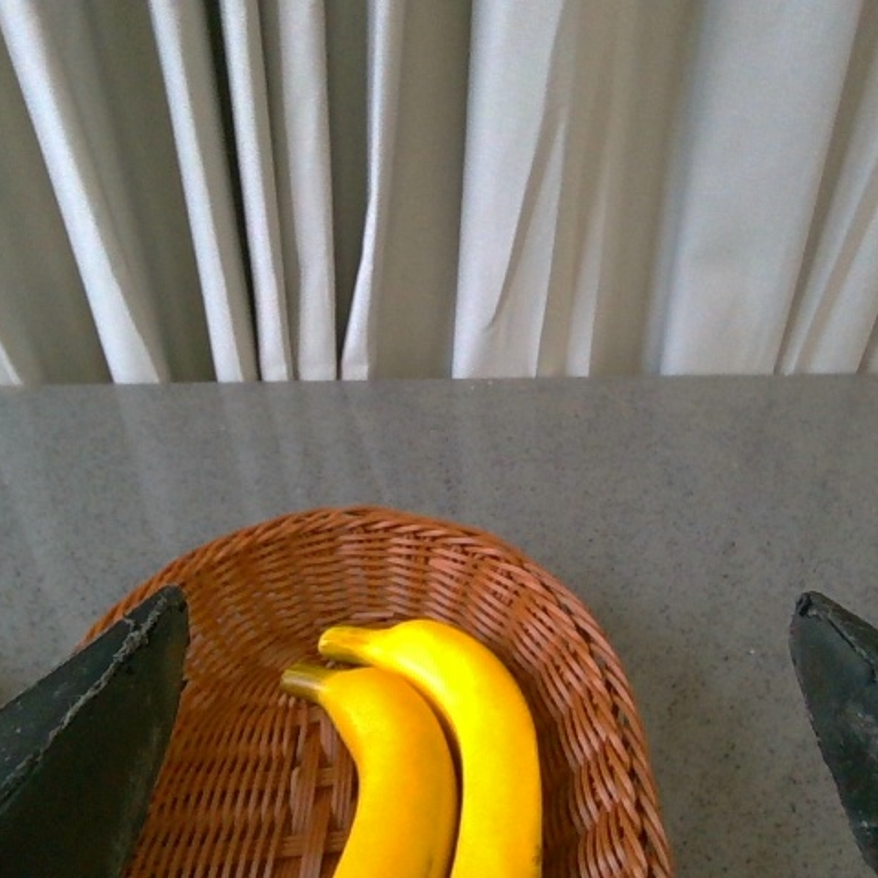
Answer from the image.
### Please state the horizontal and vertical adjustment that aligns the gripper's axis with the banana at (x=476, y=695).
Right by 1.1 centimetres, then down by 17.3 centimetres.

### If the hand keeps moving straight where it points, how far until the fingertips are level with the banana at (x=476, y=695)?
~13.6 centimetres.

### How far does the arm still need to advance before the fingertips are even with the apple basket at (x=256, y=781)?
~12.4 centimetres.

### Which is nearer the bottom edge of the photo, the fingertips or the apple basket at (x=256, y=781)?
The apple basket at (x=256, y=781).

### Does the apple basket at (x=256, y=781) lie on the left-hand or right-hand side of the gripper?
Left.

